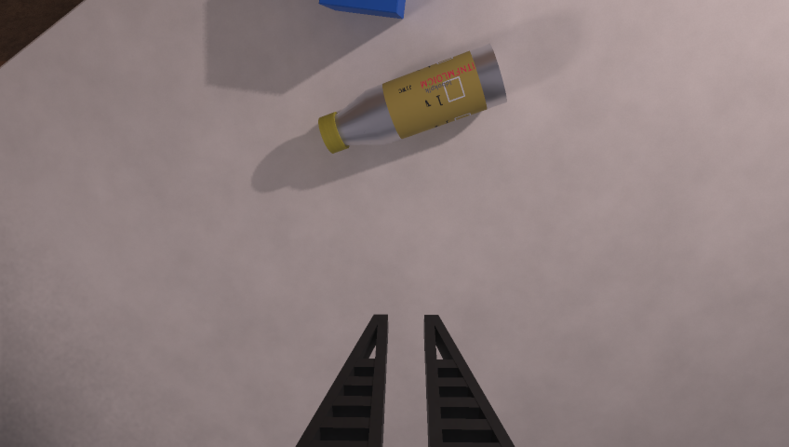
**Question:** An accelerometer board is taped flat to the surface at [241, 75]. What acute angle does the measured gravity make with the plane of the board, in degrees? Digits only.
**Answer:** 90

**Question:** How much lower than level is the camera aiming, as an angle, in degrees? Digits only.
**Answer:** 70

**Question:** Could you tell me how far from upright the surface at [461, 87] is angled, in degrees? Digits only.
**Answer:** 87

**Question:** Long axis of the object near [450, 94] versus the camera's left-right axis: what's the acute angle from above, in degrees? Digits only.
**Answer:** 20

